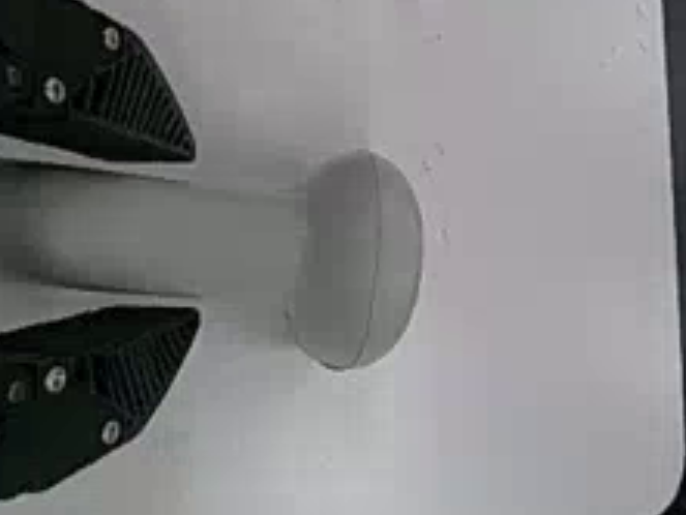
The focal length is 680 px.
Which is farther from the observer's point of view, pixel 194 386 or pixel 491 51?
pixel 491 51

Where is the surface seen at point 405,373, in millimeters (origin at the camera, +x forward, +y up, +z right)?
(285, -49, 27)

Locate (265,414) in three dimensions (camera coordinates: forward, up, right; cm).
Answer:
(24.6, -5.6, -2.7)

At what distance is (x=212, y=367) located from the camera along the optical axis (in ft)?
0.77

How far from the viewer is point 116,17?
0.21 m

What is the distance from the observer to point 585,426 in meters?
0.36

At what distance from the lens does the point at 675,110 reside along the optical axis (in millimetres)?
1917

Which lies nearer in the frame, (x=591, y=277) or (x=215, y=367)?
(x=215, y=367)

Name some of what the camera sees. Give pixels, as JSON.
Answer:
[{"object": "scanner", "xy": [361, 262]}]

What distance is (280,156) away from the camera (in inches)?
9.86

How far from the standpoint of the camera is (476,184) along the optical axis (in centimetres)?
31.3

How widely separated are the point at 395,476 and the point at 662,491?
22.8 cm

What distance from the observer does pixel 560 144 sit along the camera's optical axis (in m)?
0.35

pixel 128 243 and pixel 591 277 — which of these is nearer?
pixel 128 243

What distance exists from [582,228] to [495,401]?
0.373 feet

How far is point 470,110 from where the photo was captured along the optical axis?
31.1 cm

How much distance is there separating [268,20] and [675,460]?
36.9 centimetres

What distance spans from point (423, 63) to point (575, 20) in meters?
0.13
